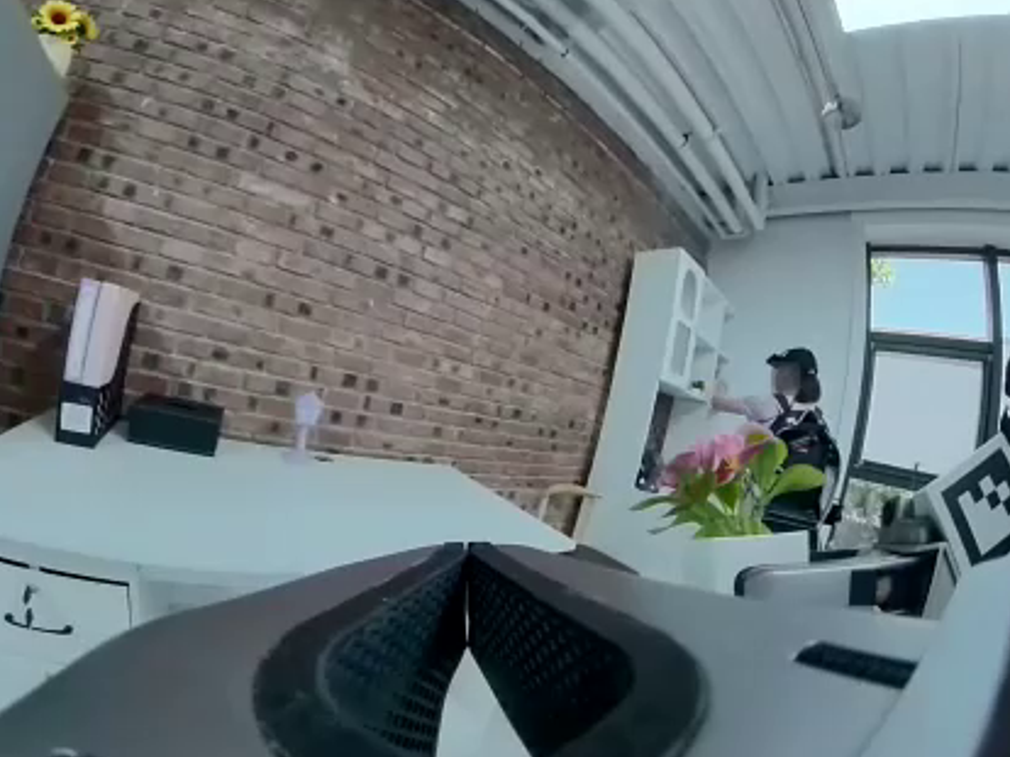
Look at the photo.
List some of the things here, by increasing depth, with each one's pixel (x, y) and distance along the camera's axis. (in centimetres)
1. black box: [154, 421]; 67.0 cm
2. white shelf cabinet: [674, 323]; 157.8 cm

